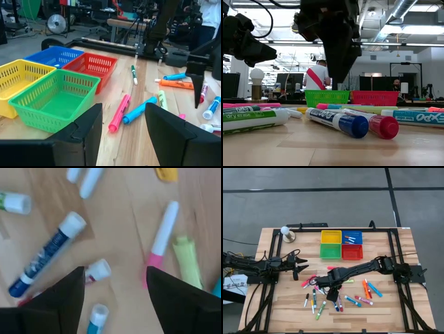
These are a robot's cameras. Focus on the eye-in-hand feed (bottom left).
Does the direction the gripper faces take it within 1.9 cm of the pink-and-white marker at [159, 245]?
No.

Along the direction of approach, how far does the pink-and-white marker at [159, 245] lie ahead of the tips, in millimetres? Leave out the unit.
49

